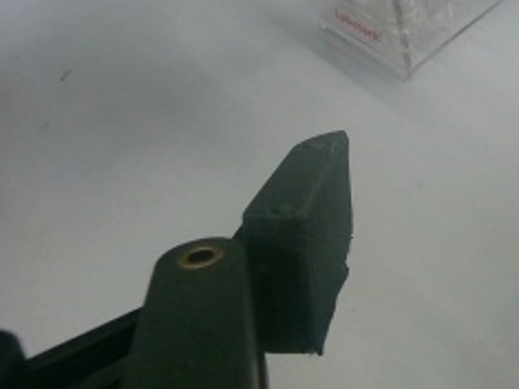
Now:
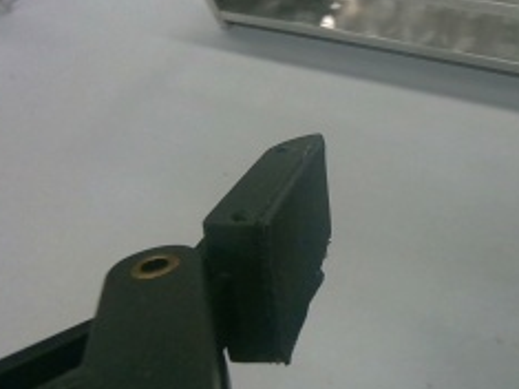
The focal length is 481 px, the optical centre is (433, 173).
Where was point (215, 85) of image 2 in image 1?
out of view
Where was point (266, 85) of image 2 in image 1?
out of view
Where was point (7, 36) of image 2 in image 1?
[408, 115]
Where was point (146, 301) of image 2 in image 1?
on the gripper
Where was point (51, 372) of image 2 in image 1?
on the gripper
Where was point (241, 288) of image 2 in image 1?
on the gripper
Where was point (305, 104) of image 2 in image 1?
out of view
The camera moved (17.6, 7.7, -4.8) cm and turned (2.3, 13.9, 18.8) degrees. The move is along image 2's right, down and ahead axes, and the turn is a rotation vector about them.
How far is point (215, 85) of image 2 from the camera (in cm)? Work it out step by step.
In image 1: out of view, so can't triangulate
Estimated depth ≈ 24.6 cm
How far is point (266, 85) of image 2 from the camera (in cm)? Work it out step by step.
In image 1: out of view, so can't triangulate
Estimated depth ≈ 24.3 cm
